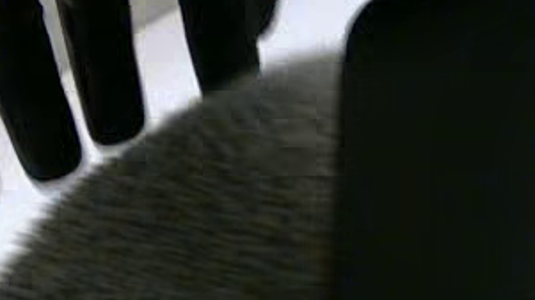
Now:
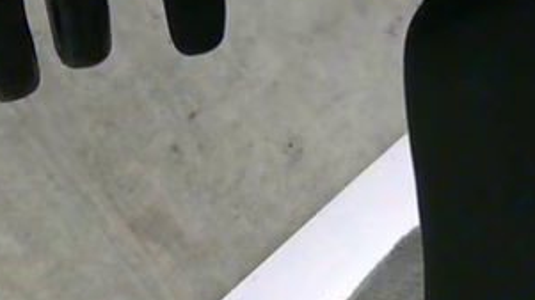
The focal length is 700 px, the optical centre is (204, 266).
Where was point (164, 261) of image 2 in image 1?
out of view
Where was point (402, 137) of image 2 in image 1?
hidden
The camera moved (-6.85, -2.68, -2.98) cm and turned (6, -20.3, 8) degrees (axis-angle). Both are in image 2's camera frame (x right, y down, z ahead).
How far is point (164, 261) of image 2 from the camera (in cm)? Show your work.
Same point in image 1: out of view, so can't triangulate
Depth by eye ≈ 70.8 cm
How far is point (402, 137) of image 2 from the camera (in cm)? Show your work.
Same point in image 1: hidden, so can't triangulate
Depth by eye ≈ 82.7 cm
